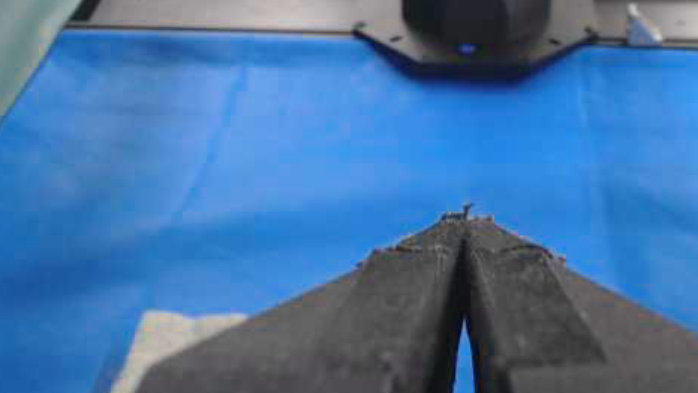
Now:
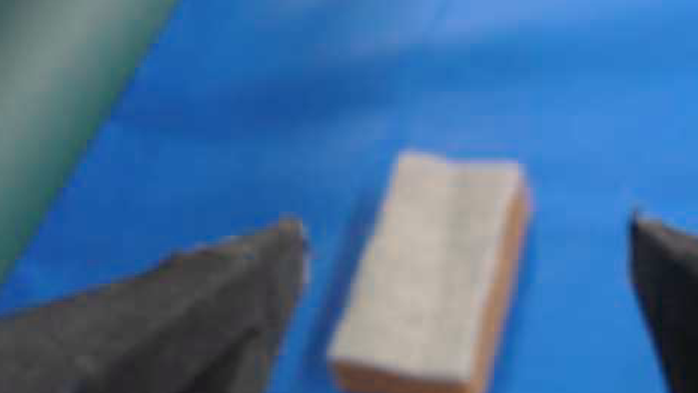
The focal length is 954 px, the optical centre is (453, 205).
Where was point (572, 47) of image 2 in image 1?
[303, 223]
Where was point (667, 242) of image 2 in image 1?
on the gripper
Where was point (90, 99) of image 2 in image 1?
out of view
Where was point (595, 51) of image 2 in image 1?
[322, 226]
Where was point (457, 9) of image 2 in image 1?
[205, 197]
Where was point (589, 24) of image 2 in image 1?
[318, 205]
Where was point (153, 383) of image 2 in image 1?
on the gripper
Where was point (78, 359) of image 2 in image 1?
on the gripper
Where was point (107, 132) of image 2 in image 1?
out of view
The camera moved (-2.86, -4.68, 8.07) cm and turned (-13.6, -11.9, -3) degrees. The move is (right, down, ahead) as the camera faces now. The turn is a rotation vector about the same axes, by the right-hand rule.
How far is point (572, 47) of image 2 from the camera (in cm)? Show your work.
Same point in image 1: (303, 223)
Lens distortion: small
Without the rotation = (303, 223) rotated by (13.6, 11.9, 3) degrees = (507, -9)
Shift in x = 507 − 572 = -65 px
Pixels from centre = 507 − 453 = 54 px
Depth = (focal length × move right − pixels from centre × move ahead) / shift = (954 × (-2.86) − 54 × 8.07) / (-65) = (-2728.44 − 435.78) / (-65) = -3164.22 / (-65) = 48.7 cm
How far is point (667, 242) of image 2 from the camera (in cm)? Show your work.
Same point in image 1: it moves with the camera, so can't triangulate
Depth by eye ≈ 14.1 cm
